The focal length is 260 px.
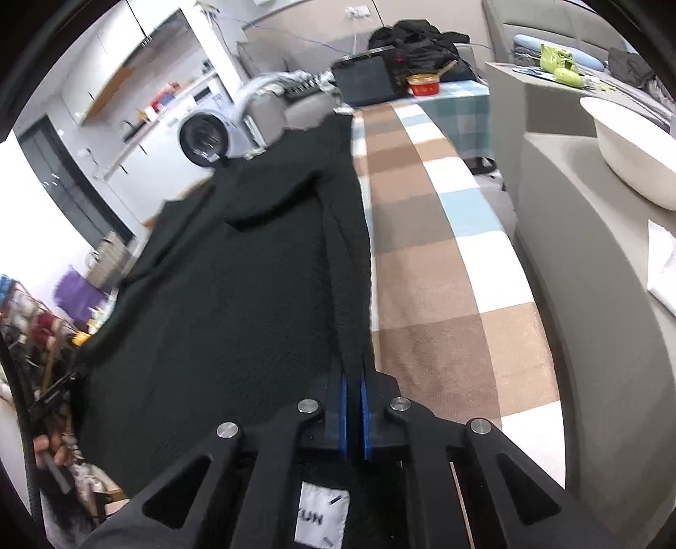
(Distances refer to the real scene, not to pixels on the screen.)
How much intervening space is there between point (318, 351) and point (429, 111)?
0.918m

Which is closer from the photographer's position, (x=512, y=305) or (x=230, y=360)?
(x=512, y=305)

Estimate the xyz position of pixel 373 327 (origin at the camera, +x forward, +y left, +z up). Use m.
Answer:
(0.168, -0.016, -0.024)

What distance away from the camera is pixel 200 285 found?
261mm

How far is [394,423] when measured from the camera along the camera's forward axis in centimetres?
7.5

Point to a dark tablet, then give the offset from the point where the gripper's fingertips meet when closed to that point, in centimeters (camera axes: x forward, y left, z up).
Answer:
[366, 80], offset (56.1, -6.1, 78.1)

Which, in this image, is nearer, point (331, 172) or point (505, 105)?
point (331, 172)

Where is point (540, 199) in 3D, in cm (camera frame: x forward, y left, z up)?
(16.9, -16.6, 8.0)

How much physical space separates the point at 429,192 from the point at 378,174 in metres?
0.076

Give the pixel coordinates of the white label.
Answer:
(323,517)

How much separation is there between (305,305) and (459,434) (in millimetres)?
146

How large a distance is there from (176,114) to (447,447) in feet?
7.570

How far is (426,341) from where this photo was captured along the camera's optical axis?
150 mm

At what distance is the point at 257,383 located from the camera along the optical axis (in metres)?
0.168

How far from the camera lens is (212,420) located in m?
0.161

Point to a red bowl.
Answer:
(423,85)

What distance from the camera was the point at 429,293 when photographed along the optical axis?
16.9 centimetres

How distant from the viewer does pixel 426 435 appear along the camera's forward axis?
66mm

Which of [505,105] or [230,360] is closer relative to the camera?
[230,360]

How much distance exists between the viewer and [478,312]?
148mm
